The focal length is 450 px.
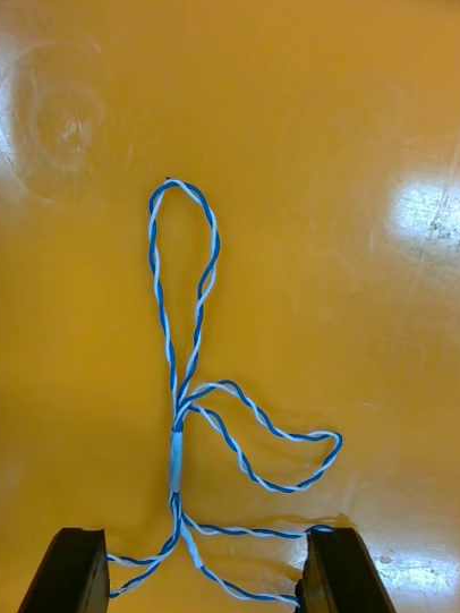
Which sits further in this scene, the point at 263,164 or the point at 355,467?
the point at 355,467

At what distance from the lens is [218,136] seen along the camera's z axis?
12.6 centimetres

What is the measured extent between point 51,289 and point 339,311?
0.087 meters

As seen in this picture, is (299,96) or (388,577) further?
(388,577)

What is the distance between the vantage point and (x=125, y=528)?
14.8cm

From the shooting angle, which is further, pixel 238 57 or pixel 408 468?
pixel 408 468

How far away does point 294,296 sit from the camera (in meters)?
0.136

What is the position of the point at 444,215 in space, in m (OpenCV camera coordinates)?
(0.063, -0.027, 0.136)

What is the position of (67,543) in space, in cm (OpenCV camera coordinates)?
(-3.5, 5.2, 9.3)

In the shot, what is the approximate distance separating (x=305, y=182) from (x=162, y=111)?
0.044 m

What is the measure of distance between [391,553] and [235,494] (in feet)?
0.206

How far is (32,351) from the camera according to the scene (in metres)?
0.133

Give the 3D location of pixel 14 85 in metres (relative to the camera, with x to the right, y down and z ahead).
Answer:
(-0.058, -0.059, 0.118)

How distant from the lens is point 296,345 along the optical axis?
13.9 cm

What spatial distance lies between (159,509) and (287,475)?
1.76 inches

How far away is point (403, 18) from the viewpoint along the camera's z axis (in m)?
0.125

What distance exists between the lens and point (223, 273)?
0.437 ft

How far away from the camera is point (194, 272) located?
0.132 metres

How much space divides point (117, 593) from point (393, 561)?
100mm

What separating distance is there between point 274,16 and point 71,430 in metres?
0.133

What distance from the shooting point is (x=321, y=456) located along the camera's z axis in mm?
148
